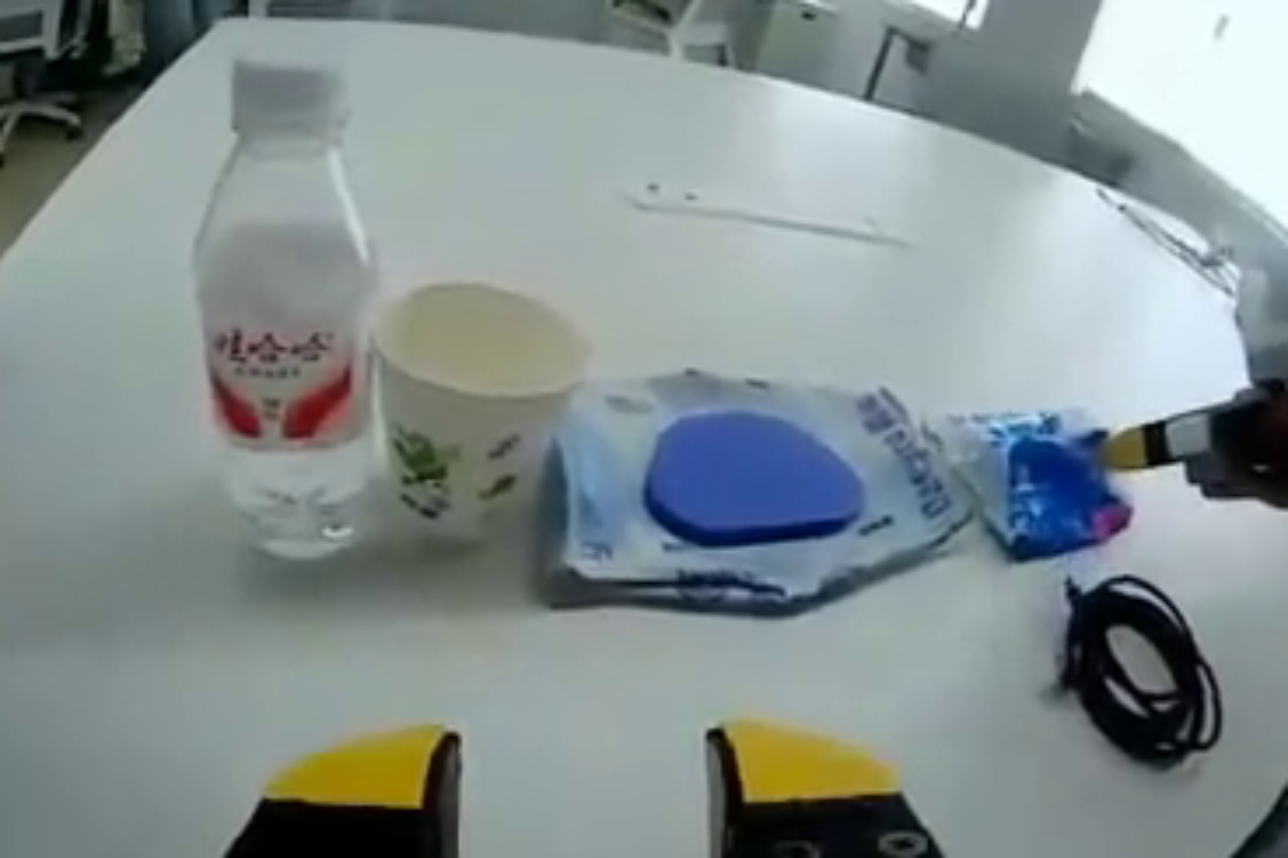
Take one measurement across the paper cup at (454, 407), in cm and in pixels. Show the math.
True size ≈ 8.9 cm
Edge pixels: (409, 513), (505, 291)
Size in pixels = √((505 - 409)² + (513 - 291)²) = 242 px
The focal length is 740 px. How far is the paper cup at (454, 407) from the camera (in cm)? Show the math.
Depth = focal length × true size / size in pixels = 740 × 8.9 / 242 = 27.2 cm
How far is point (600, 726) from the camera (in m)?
0.233
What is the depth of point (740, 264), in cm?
52.4
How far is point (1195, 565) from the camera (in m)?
0.362
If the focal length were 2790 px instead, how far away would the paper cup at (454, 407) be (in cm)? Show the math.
Depth = focal length × true size / size in pixels = 2790 × 8.9 / 242 = 102.6 cm
